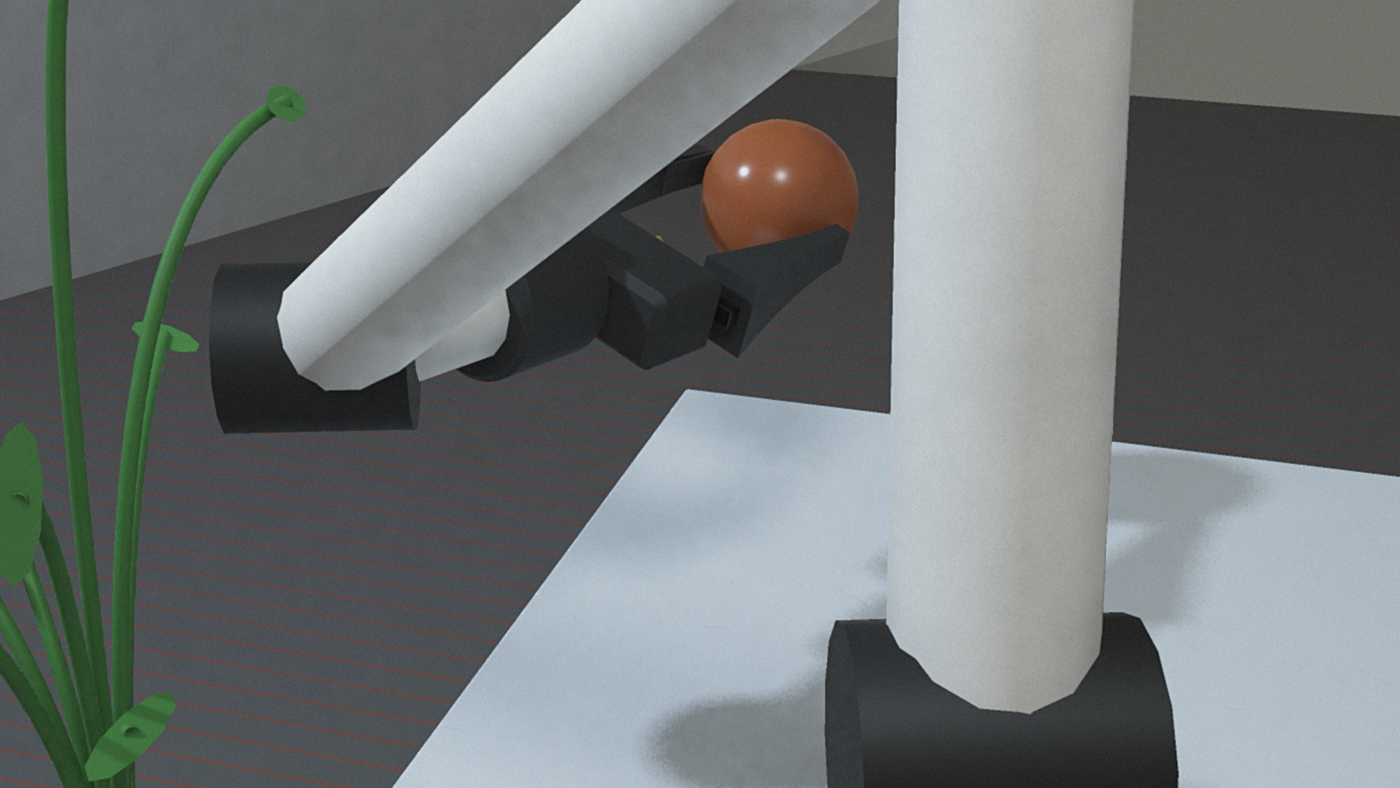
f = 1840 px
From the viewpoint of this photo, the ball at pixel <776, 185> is 0.801m away.
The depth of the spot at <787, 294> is 0.773m.
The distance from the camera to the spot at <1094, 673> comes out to 0.384m.
